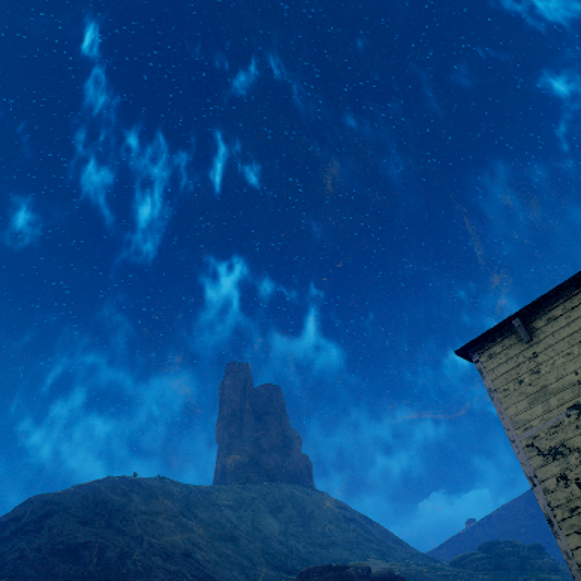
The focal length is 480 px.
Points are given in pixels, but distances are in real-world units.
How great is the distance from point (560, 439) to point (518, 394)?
3.63ft

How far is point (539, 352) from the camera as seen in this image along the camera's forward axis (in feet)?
29.7

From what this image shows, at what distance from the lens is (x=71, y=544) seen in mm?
38460

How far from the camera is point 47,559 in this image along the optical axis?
36.7 metres

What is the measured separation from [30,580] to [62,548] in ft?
14.0

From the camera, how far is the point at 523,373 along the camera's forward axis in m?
9.17

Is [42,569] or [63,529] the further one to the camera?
[63,529]

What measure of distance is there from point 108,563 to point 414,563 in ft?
132

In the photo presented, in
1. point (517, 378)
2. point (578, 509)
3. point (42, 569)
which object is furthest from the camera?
point (42, 569)

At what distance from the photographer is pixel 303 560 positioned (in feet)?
192

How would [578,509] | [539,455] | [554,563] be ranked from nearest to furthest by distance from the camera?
[578,509], [539,455], [554,563]

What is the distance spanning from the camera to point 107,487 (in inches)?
1909

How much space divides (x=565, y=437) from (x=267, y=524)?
200ft

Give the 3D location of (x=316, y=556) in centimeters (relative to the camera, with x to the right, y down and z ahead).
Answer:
(376, 3273, 6154)

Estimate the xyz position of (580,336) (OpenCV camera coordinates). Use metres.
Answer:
(5.50, 0.86, 8.56)

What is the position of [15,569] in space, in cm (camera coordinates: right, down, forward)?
(-1765, 1818, 3493)

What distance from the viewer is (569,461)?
805 centimetres

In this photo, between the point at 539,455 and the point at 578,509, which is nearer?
the point at 578,509

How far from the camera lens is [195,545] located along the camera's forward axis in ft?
147

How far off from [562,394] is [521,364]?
3.18ft

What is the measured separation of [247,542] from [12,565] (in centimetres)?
2602

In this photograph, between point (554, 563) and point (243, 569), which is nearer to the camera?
point (243, 569)

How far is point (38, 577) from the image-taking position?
34.3 meters
